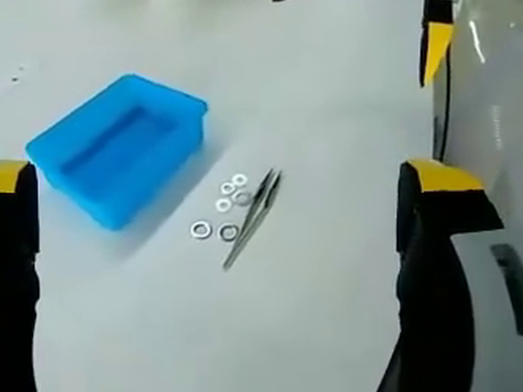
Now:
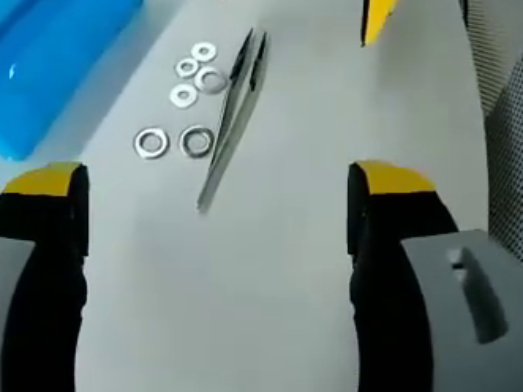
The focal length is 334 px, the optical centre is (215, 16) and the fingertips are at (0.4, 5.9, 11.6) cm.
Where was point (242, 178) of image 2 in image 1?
[257, 257]
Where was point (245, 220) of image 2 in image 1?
[259, 284]
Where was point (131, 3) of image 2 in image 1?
[195, 142]
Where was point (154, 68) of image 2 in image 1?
[206, 186]
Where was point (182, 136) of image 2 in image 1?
[220, 228]
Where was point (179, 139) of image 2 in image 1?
[218, 230]
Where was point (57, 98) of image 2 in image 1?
[143, 196]
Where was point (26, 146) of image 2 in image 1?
[121, 222]
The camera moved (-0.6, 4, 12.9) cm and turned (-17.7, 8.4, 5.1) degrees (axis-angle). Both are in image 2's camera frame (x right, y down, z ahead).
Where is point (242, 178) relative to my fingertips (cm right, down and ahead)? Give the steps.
In image 1: (257, 257)
Lens distortion: too large to triangulate
Depth by eye ≈ 15.0 cm
Right of the camera ≈ 1.3 cm
Down from the camera ≈ 7.9 cm
From the fingertips = (right, down, depth) - fingertips = (1.3, 7.9, 15.0) - (0.4, 5.9, 11.6) = (0.9, 2.0, 3.4) cm
Between the fingers? no
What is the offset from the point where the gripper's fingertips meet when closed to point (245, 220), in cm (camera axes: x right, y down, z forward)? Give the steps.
In image 1: (259, 284)
Lens distortion: too large to triangulate
Depth by eye ≈ 13.4 cm
Right of the camera ≈ 1.4 cm
Down from the camera ≈ 9.5 cm
From the fingertips = (right, down, depth) - fingertips = (1.4, 9.5, 13.4) - (0.4, 5.9, 11.6) = (1.0, 3.6, 1.8) cm
Between the fingers? no
